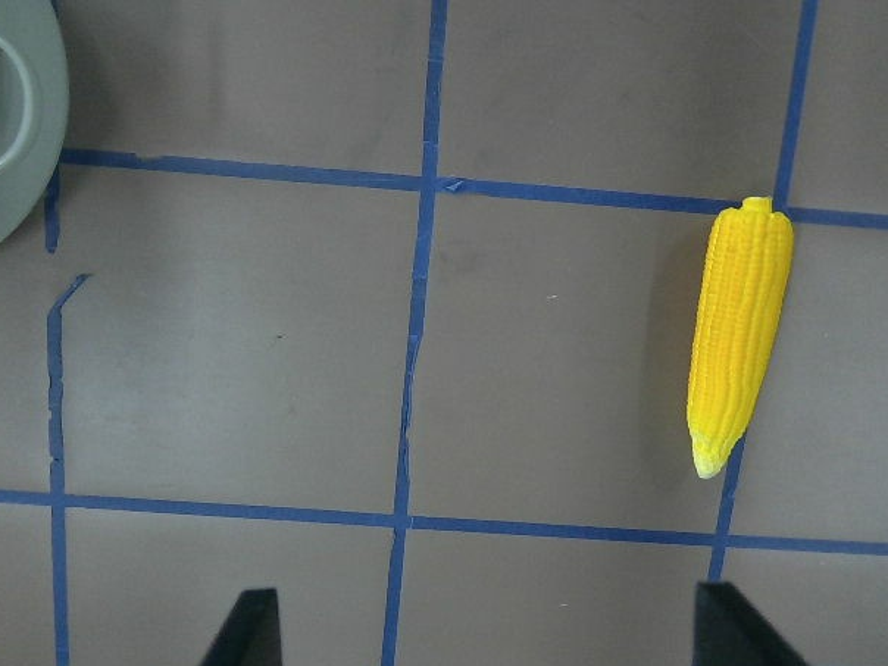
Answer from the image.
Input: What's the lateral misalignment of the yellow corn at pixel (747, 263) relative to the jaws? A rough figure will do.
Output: right by 18 centimeters
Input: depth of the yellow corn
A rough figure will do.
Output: approximately 42 centimeters
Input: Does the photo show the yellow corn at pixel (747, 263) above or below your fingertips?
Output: above
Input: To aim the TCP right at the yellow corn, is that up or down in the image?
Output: up
